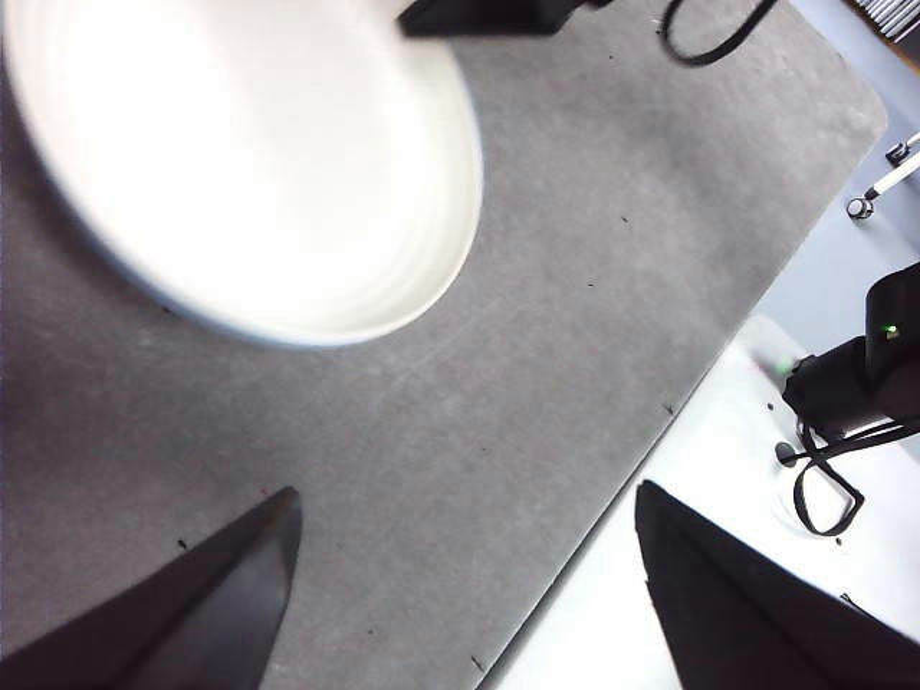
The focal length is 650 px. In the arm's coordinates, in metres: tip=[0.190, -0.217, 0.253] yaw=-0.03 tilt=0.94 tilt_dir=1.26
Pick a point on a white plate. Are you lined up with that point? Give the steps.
White plate: at (273, 157)
Going straight down, the gripper lands at: (302, 641)
Gap right in the picture ≈ -0.052 m
Gap up in the picture ≈ 0.186 m
Picture right, in the arm's axes = (cos(yaw), sin(yaw)) = (cos(-0.03), sin(-0.03)) = (1.000, -0.030)
Picture up, in the arm's axes = (-sin(yaw), cos(yaw)) = (0.030, 1.000)
Move = gap right × picture right + gap up × picture up = -0.052 × (1.000, -0.030) + 0.186 × (0.030, 1.000) = (-0.046, 0.188) m
Target = tip + move = (0.190, -0.217) + (-0.046, 0.188) = (0.144, -0.029) m
Length of the move = √((-0.046)² + 0.188²) = 0.194 m
Lined up (within 0.02 m)? 0.194 ≥ 0.02, so no
